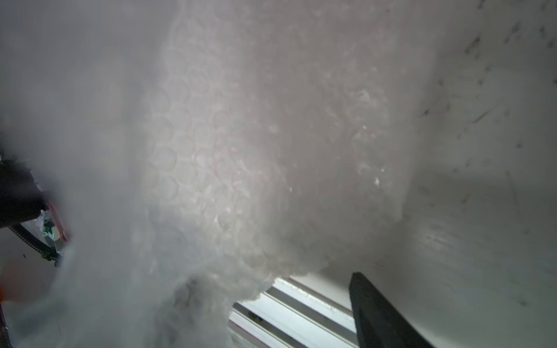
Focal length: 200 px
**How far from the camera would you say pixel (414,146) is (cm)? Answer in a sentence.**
Looking through the camera, pixel (414,146) is about 8.9 cm away.

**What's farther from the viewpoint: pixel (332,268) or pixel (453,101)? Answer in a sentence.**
Of the pair pixel (332,268) and pixel (453,101), the one farther out is pixel (332,268).

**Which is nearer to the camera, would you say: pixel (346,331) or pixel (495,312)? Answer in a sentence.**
Between pixel (346,331) and pixel (495,312), the one closer to the camera is pixel (495,312).

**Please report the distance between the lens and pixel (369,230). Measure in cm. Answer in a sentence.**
The estimated depth of pixel (369,230) from the camera is 10.4 cm.

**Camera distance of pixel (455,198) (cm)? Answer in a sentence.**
Pixel (455,198) is at a depth of 8.7 cm.

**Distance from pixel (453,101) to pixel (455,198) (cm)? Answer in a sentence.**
The distance separating pixel (455,198) and pixel (453,101) is roughly 3.9 cm.

